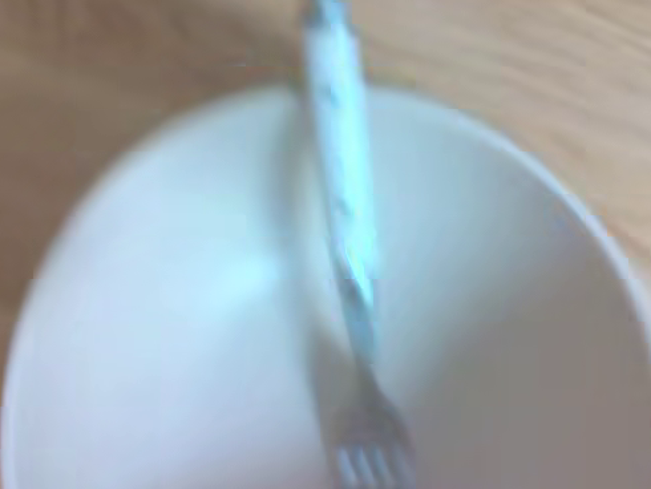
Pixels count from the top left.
measured depth of the bowl at column 157, row 348:
28.7 cm
3D dist the spot at pixel column 340, row 469 to the bowl at column 157, row 348:
8.0 cm
the spot at pixel column 638, row 11 depth from viewpoint:
37.5 cm
farther-by the spot at pixel column 517, row 92 vs the spot at pixel column 340, row 469:
6.2 cm
farther object (the spot at pixel column 335, row 73 | the spot at pixel column 431, row 413):
The spot at pixel column 431, row 413
the spot at pixel column 395, row 327 z-depth:
30.7 cm
